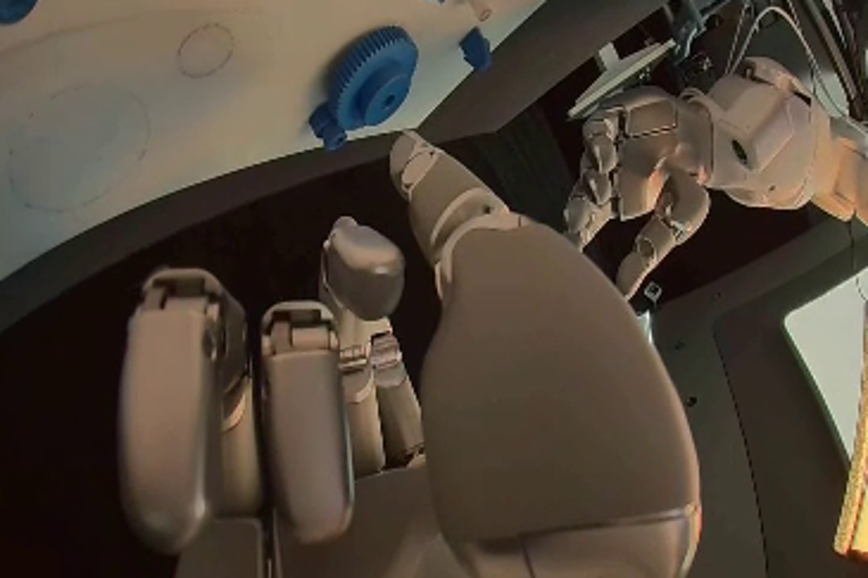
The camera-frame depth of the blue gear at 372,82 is 17.0 centimeters.
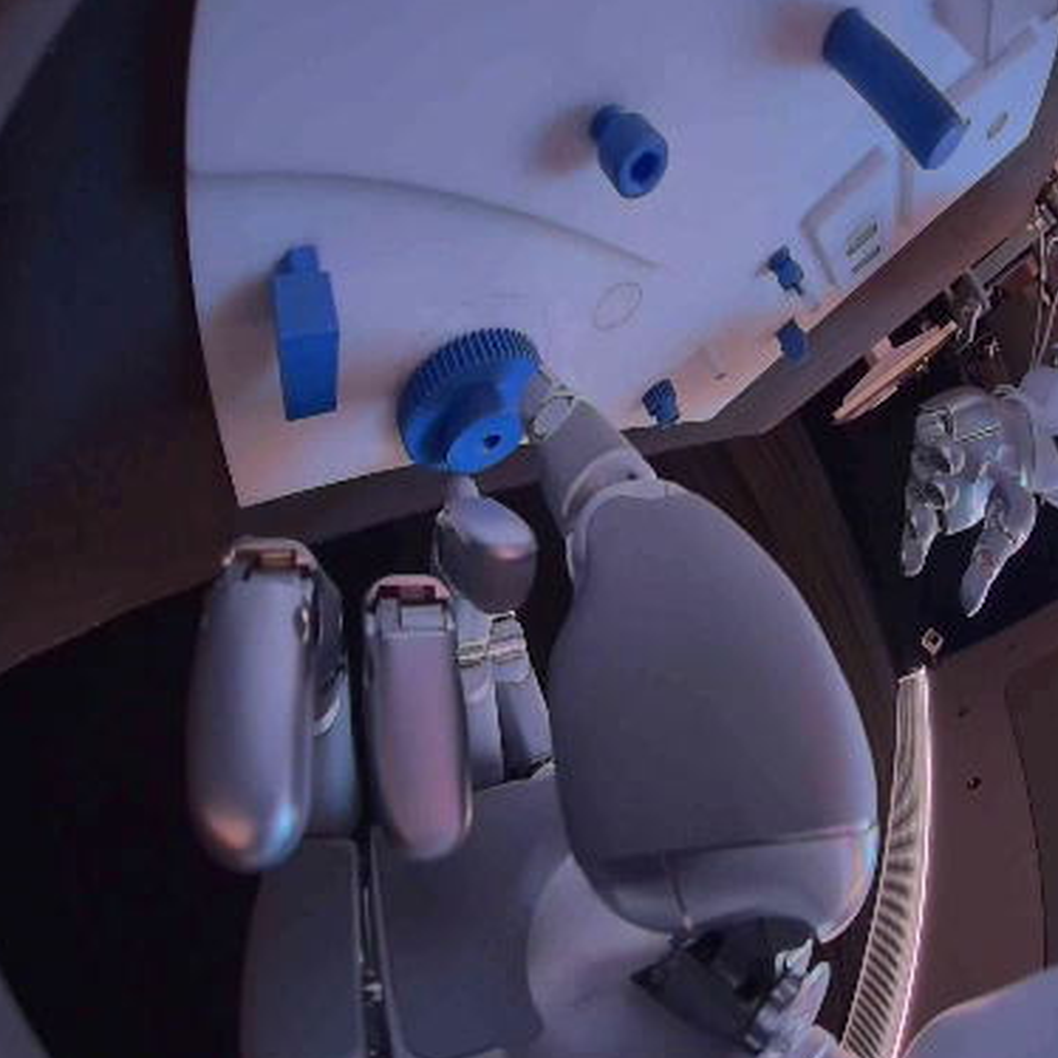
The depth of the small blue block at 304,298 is 6.0 centimeters.
